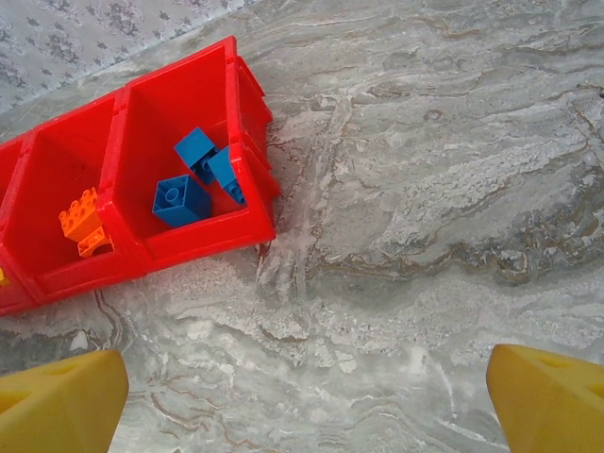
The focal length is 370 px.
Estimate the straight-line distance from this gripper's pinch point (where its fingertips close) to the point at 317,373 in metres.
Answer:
0.17

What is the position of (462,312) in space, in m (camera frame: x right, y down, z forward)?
(0.102, 0.055, 0.234)

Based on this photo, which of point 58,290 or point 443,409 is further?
point 58,290

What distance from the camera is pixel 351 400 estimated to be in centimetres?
23.6

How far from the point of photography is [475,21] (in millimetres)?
332

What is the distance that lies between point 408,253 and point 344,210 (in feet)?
0.20

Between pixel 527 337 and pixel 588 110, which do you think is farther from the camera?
pixel 588 110

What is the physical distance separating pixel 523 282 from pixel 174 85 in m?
0.33

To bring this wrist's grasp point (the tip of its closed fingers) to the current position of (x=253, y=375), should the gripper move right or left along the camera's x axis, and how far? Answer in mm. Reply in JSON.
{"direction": "left", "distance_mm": 37}

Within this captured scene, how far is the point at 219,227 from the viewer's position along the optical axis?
279 millimetres

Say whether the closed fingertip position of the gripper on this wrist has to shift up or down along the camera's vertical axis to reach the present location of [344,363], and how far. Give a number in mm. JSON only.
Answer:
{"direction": "down", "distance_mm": 57}

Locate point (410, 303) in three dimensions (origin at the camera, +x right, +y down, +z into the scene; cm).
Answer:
(7.2, 5.2, 24.8)

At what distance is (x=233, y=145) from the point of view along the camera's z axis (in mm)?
259

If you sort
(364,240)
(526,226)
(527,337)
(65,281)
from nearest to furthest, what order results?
(527,337)
(526,226)
(364,240)
(65,281)

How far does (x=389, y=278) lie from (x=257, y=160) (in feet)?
0.42

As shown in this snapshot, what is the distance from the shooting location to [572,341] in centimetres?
20.7

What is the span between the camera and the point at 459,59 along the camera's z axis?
0.32 meters

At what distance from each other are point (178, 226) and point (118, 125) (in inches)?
4.09

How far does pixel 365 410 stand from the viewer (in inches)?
9.08

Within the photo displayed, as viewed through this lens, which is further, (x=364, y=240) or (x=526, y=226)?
(x=364, y=240)

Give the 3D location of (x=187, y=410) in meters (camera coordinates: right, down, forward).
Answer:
(-0.087, 0.137, 0.274)

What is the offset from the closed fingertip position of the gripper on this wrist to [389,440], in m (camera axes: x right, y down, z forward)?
(0.050, 0.093, 0.126)

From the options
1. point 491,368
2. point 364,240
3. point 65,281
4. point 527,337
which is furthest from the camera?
point 65,281

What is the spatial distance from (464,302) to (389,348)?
0.06 meters

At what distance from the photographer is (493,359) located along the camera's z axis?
0.09 meters

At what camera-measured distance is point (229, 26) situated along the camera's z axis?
1.559 feet

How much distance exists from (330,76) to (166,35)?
30.4 centimetres
